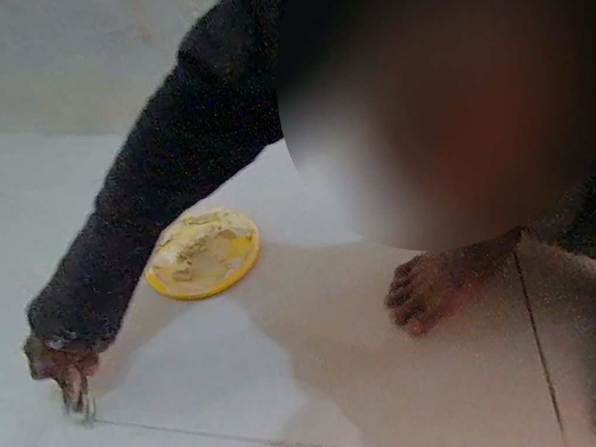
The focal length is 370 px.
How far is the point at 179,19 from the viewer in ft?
1.042

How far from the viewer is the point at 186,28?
1.118 feet

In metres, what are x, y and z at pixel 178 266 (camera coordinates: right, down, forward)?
(-0.190, 0.069, 0.614)

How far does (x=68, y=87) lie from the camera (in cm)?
39.3

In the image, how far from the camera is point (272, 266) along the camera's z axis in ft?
2.015

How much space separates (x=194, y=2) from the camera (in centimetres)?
29.6

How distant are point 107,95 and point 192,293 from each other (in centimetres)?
29.6

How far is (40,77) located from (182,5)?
6.62 inches

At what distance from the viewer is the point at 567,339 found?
42.0cm

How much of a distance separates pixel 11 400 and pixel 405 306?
1.746 feet

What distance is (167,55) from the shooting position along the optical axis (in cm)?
39.7

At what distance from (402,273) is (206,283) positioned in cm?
30.5

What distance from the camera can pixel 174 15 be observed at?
30.7 cm

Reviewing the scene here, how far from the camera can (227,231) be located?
663mm

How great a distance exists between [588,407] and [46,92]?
672 millimetres

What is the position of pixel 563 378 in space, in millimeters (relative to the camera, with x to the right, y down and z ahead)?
(316, 185, 412)

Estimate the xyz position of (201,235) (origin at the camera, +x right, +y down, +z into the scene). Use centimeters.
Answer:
(-16.5, 2.0, 65.7)

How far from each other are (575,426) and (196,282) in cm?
53.4
